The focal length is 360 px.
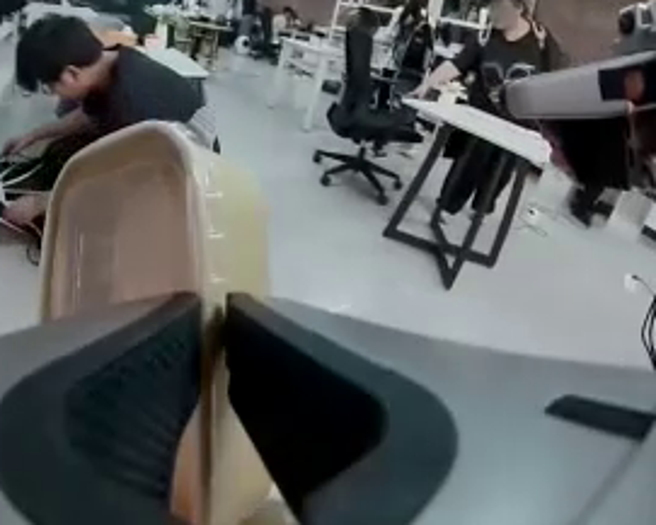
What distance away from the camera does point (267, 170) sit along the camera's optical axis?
7.787 feet

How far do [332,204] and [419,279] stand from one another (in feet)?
2.260

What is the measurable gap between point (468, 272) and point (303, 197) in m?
1.005

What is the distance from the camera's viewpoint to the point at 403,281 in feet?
6.102

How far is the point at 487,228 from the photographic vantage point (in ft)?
8.536

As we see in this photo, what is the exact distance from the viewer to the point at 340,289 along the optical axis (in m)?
1.673

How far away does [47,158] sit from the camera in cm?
113.4

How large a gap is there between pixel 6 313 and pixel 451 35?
5239 millimetres

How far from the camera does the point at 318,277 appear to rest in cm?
169.4

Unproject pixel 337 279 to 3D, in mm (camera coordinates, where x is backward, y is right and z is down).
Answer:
(-1722, 42, 74)

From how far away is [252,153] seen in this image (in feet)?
8.261

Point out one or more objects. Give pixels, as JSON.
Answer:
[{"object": "beige plastic container", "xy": [127, 221]}]

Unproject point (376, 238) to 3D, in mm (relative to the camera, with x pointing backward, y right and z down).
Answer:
(-2097, 261, -126)

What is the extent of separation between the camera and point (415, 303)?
1.752 m
